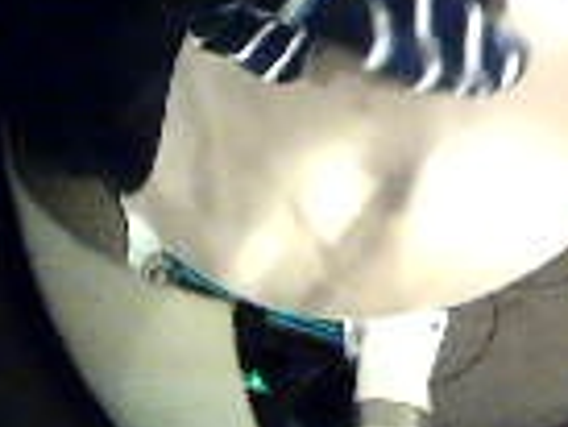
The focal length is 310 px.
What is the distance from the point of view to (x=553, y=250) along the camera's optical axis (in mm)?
253

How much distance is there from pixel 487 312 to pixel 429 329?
3.668ft

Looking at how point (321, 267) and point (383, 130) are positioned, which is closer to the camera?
point (383, 130)

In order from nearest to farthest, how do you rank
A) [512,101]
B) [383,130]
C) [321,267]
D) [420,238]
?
[512,101]
[383,130]
[420,238]
[321,267]

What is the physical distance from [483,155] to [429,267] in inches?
5.38

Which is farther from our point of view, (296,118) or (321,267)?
(321,267)

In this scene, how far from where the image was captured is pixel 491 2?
163 millimetres

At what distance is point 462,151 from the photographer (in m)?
0.24

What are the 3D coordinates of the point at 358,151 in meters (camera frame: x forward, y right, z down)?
(0.279, 0.061, -0.051)

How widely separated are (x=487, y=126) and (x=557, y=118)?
63 millimetres

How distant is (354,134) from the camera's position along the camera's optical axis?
27.3 cm

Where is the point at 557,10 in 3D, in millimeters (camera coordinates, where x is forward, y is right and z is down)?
(137, 177, -146)

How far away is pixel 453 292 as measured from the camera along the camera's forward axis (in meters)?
0.33

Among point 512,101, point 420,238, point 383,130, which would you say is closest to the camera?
point 512,101

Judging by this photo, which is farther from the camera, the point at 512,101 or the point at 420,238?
the point at 420,238

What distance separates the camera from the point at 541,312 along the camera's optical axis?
1208 millimetres

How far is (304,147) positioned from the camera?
302mm

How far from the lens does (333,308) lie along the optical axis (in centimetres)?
41.2

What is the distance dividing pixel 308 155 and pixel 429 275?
0.17 meters

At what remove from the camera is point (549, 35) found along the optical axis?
0.15m

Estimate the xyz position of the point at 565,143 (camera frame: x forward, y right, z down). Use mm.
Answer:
(188, 219, -44)

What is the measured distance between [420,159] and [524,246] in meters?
0.14

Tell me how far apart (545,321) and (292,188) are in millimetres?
1529
